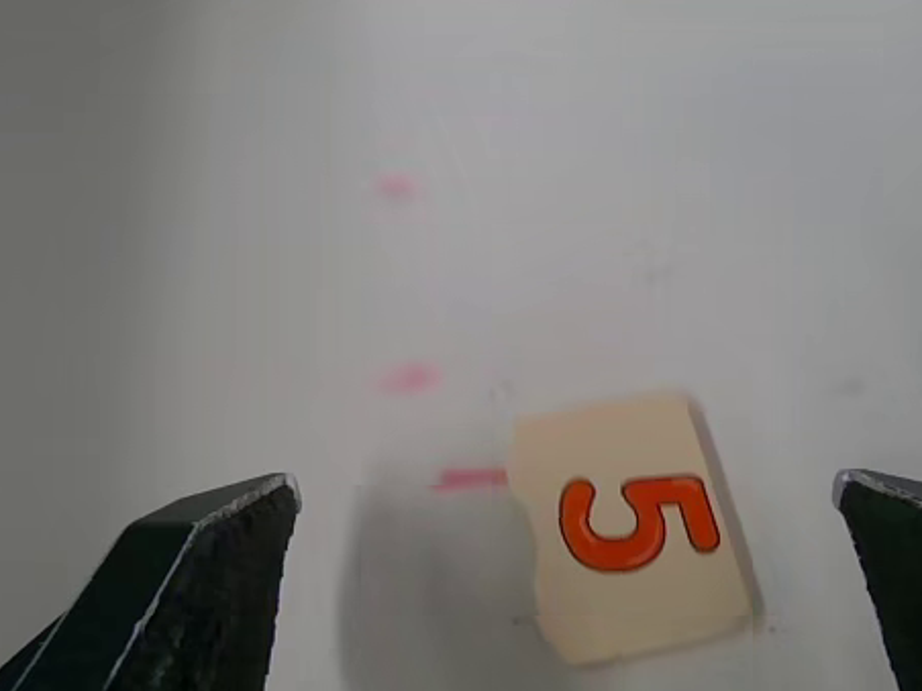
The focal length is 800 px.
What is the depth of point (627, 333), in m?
0.124
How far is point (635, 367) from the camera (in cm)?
12.2
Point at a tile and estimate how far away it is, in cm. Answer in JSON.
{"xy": [635, 553], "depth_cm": 11.1}
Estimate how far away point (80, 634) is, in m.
0.061
